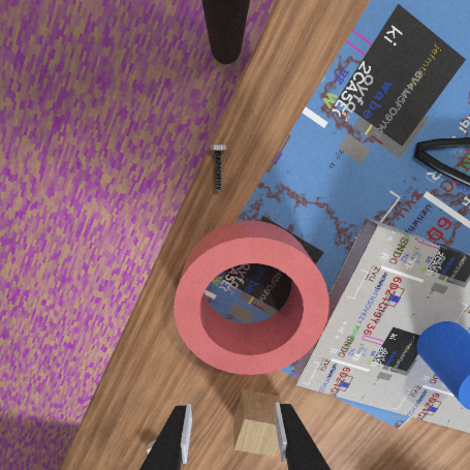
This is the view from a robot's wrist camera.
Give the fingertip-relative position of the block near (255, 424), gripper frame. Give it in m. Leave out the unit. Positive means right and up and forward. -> [0.022, -0.121, 0.119]
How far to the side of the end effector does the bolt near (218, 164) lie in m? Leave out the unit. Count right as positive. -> -0.009
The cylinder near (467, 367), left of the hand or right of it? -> right
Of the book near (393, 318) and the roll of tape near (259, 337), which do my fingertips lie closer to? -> roll of tape
